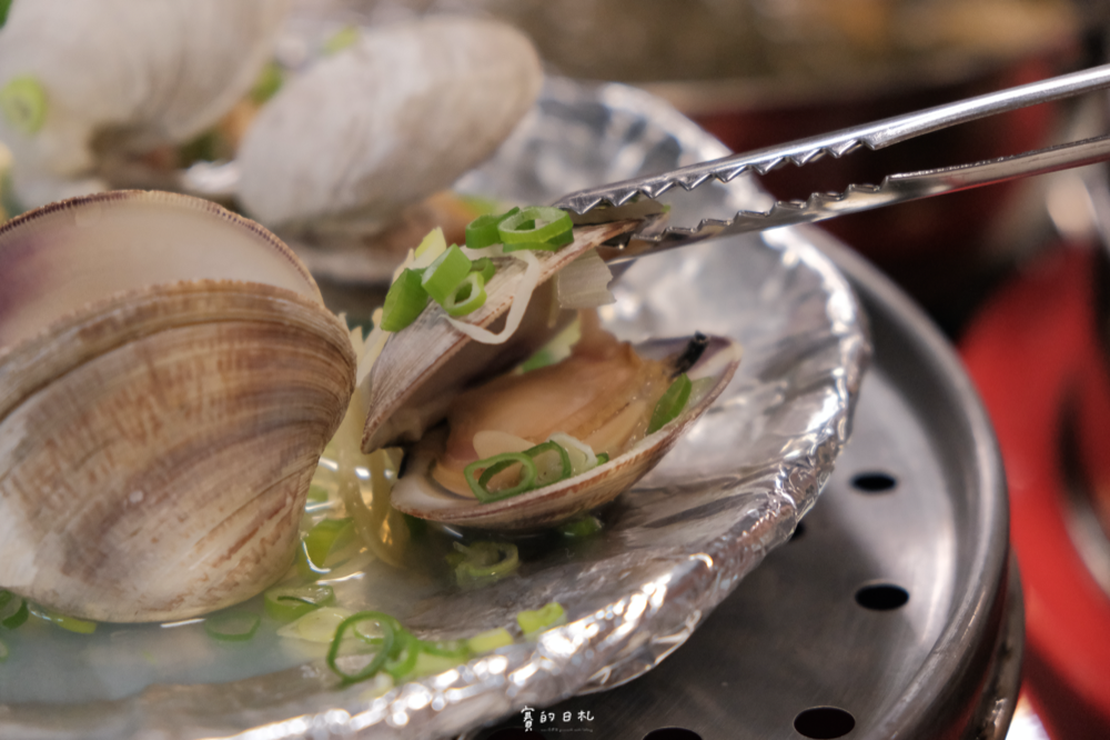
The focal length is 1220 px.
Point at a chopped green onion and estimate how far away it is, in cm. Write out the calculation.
Location: (538, 228)
Endpoints: (497, 231), (571, 221)
Apparent size = √((571 − 497)² + (231 − 221)²) = 75 px
True size ≈ 1.1 cm
Depth = focal length × true size / apparent size = 1220 × 1.1 / 75 = 17.9 cm
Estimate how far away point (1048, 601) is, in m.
0.260
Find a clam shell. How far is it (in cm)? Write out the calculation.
Location: (575, 487)
Endpoints: (409, 513), (738, 363)
Apparent size = √((738 − 409)² + (513 − 363)²) = 362 px
True size ≈ 5.5 cm
Depth = focal length × true size / apparent size = 1220 × 5.5 / 362 = 18.5 cm
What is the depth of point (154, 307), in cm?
16.2
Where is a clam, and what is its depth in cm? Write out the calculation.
Location: (530, 405)
Endpoints: (363, 438), (736, 365)
Apparent size = √((736 − 363)² + (438 − 365)²) = 380 px
True size ≈ 6.0 cm
Depth = focal length × true size / apparent size = 1220 × 6.0 / 380 = 19.3 cm
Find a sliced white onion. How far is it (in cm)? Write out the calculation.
Location: (513, 310)
Endpoints: (478, 341), (540, 265)
Apparent size = √((540 − 478)² + (341 − 265)²) = 98 px
True size ≈ 1.5 cm
Depth = focal length × true size / apparent size = 1220 × 1.5 / 98 = 18.7 cm
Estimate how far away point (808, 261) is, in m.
0.250
